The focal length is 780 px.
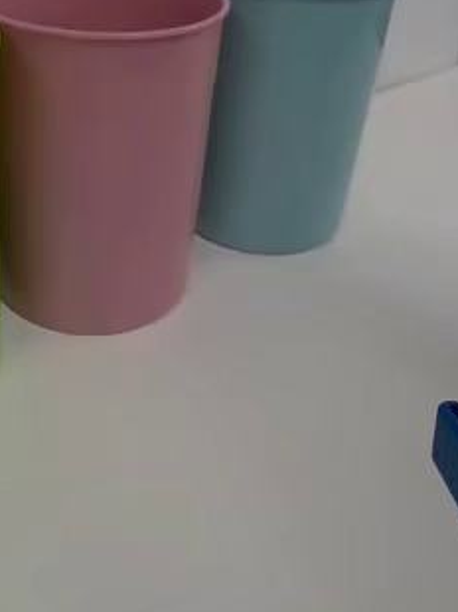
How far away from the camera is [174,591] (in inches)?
16.06

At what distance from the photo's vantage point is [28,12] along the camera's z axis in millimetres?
519

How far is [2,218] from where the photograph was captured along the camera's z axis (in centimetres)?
51.2

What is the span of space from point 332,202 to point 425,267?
0.096 m

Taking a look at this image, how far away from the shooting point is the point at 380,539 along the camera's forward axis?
1.469 ft

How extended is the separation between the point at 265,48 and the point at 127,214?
16.2 centimetres

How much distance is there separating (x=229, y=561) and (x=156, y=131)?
0.812ft

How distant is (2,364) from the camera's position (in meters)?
0.521

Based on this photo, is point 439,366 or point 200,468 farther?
point 439,366

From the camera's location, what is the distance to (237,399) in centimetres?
52.2

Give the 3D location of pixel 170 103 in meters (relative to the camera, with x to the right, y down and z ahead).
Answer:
(-0.035, -0.123, 0.461)

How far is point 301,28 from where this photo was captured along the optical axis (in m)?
0.534

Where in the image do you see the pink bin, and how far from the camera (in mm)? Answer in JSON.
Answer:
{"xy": [99, 153], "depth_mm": 460}

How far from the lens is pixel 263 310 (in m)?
0.601

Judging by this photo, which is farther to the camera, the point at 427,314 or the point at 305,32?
the point at 427,314

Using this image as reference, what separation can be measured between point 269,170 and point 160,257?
12.7cm

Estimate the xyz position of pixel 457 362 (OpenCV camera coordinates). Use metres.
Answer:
(0.160, 0.038, 0.577)

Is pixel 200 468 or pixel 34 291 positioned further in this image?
pixel 34 291
